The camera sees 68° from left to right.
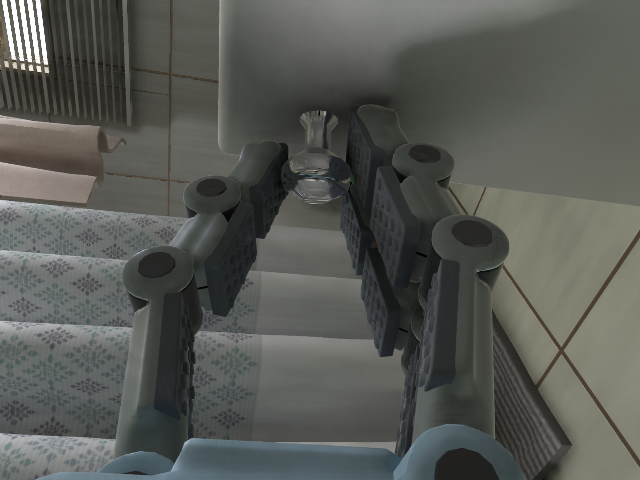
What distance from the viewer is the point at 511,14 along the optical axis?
100 mm

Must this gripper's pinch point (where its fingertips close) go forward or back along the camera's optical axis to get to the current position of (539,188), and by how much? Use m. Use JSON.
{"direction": "forward", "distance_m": 0.048}

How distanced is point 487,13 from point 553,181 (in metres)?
0.105

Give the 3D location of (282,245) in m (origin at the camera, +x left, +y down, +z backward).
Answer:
(0.079, 0.012, -1.000)

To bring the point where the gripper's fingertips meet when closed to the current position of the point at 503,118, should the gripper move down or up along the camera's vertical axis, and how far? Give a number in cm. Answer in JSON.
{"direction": "up", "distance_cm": 1.9}

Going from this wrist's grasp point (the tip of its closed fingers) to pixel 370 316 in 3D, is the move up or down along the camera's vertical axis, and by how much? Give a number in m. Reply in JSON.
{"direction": "down", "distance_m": 0.038}

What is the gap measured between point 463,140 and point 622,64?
0.050 m

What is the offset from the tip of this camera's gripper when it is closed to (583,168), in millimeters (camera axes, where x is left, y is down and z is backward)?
(-97, -8, -27)

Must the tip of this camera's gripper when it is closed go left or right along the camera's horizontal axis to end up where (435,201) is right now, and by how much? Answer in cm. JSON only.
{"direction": "right", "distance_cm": 2.6}

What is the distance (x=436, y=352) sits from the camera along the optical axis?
72 millimetres

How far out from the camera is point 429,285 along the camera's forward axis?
9.8 cm

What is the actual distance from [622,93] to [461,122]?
0.042 metres

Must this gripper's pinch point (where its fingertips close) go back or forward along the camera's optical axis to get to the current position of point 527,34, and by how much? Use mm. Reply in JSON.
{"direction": "back", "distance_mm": 39}

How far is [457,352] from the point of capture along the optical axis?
72 mm

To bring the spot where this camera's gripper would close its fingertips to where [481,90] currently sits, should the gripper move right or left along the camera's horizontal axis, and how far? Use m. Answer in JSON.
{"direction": "right", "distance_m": 0.045}

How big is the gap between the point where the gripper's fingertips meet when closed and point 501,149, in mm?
66

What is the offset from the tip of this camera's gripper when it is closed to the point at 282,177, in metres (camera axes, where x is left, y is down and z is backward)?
(0.010, -0.001, 0.006)

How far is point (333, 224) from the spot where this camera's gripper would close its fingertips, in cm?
119.1

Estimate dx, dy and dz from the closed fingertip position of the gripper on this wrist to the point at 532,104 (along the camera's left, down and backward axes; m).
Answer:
(-0.061, -0.020, 0.012)

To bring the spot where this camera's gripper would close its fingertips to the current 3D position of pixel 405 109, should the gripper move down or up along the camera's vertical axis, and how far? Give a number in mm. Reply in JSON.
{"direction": "up", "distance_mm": 21}
